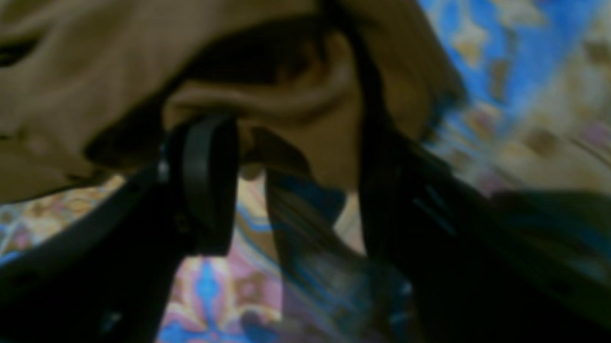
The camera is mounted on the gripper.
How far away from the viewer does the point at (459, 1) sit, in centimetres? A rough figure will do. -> 13 centimetres
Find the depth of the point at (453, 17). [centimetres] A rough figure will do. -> 13 centimetres
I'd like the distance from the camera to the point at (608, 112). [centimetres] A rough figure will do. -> 11 centimetres
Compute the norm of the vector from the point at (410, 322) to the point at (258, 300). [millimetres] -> 63 millimetres
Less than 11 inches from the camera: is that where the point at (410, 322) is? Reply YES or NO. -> YES
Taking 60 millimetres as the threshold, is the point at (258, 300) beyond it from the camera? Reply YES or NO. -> YES
